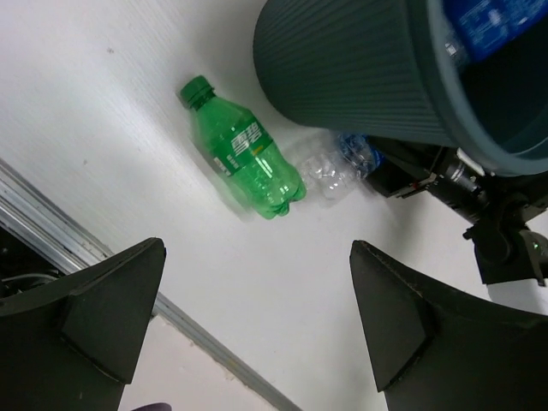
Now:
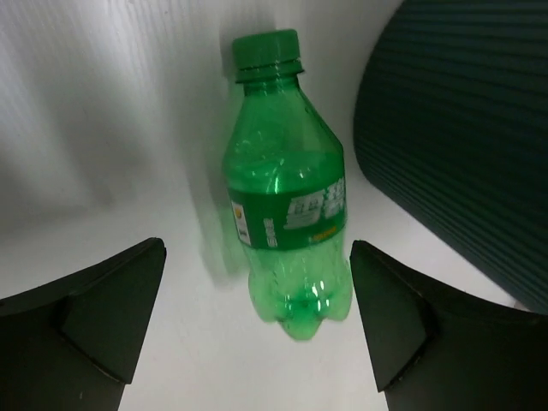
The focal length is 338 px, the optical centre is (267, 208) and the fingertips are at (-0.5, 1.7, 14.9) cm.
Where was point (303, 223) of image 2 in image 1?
[243, 149]
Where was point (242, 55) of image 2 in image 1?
[185, 94]
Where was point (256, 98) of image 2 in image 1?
[200, 109]
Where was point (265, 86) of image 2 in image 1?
[201, 101]
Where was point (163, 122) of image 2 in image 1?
[168, 139]
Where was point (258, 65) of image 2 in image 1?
[192, 95]
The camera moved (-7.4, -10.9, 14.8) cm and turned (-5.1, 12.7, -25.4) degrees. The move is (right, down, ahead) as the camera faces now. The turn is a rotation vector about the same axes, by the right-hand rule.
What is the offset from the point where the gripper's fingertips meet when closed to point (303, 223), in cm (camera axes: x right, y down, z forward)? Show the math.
Match in image 1: (243, 149)
Lens distortion: small
With the camera's turn undone = (243, 149) rotated by (5.1, -12.7, 25.4) degrees = (203, 94)
Disparity in y = 94 − 223 = -129 px
Pixels from centre = 94 − 208 = -114 px
Depth = (focal length × move down − pixels from centre × move ahead) / disparity = (338 × (-10.9) − (-114) × 14.8) / (-129) = (-3684.2 − (-1687.2)) / (-129) = -1997 / (-129) = 15.5 cm
Right of the camera = (x − centre x) × depth / focal length = (303 − 267) × 15.5 / 338 = 1.7 cm
Down from the camera = (y − centre y) × depth / focal length = (223 − 208) × 15.5 / 338 = 0.7 cm
From the fingertips = (right, down, depth) − fingertips = (1.7, 0.7, 15.5) − (-0.5, 1.7, 14.9) = (2.2, -1.0, 0.6) cm
If I closed now, would that point be between the fingertips? maybe
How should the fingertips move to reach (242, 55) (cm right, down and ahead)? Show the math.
Match in image 1: (185, 94)
Lens distortion: small
With the camera's turn undone = (185, 94) rotated by (5.1, -12.7, 25.4) degrees = (170, 7)
Disparity in x = 170 − 242 = -72 px
Pixels from centre = 170 − 267 = -97 px
Depth = (focal length × move right − pixels from centre × move ahead) / disparity = (338 × (-7.4) − (-97) × 14.8) / (-72) = (-2501.2 − (-1435.6)) / (-72) = -1065.6 / (-72) = 14.8 cm
Right of the camera = (x − centre x) × depth / focal length = (242 − 267) × 14.8 / 338 = -1.1 cm
Down from the camera = (y − centre y) × depth / focal length = (55 − 208) × 14.8 / 338 = -6.7 cm
From the fingertips = (right, down, depth) − fingertips = (-1.1, -6.7, 14.8) − (-0.5, 1.7, 14.9) = (-0.6, -8.4, -0.1) cm
If I closed now, would that point be between the fingertips? no
